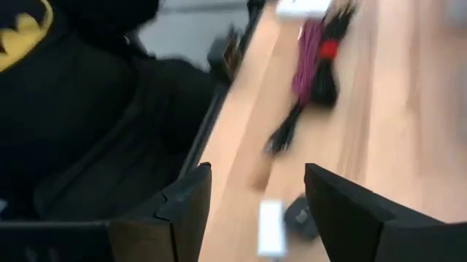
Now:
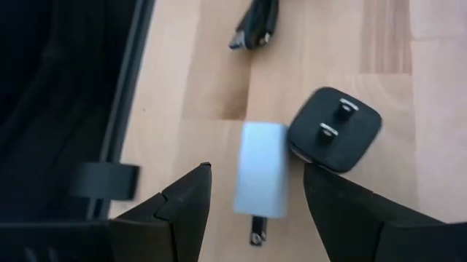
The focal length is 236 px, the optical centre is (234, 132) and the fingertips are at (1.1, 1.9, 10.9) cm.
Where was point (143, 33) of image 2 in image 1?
[213, 119]
